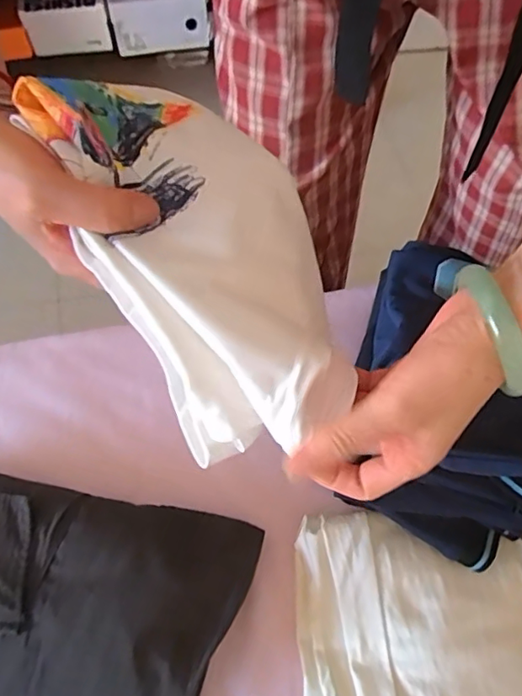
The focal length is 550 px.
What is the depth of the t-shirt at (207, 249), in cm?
31.9
